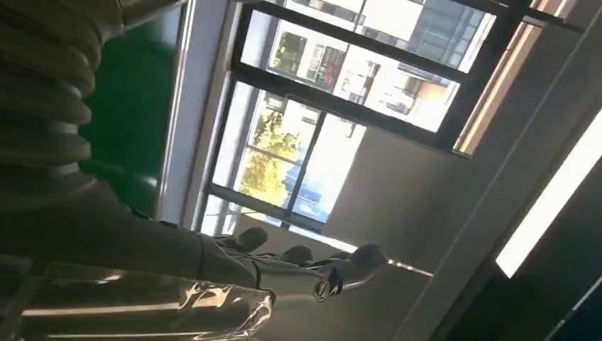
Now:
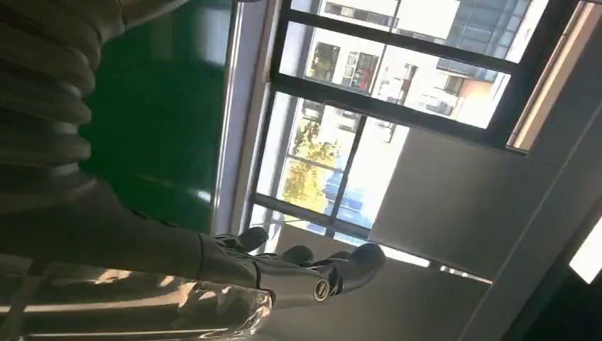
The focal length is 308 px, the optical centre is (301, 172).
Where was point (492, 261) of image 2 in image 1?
[433, 256]
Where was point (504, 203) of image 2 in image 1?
[447, 203]
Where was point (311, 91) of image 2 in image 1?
[272, 83]
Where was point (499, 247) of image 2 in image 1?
[440, 243]
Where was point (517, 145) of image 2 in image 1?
[462, 149]
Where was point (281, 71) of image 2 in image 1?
[243, 60]
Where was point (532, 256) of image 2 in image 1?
[467, 252]
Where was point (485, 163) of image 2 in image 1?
[433, 165]
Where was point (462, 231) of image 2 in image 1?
[409, 227]
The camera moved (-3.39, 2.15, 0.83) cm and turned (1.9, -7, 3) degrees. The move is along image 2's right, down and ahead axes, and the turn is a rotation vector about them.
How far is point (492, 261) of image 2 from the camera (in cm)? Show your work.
In image 1: (433, 256)
Lens distortion: small
Without the rotation = (433, 256) rotated by (-1.9, 7, -3) degrees = (487, 264)
Disparity in x = 487 - 492 = -5 px, too small to triangulate
Depth by eye: about 209.5 cm
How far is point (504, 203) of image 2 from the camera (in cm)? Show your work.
In image 1: (447, 203)
Lens distortion: small
Without the rotation = (447, 203) rotated by (-1.9, 7, -3) degrees = (499, 207)
Disparity in x = 499 - 504 = -5 px, too small to triangulate
Depth by eye: about 197.7 cm
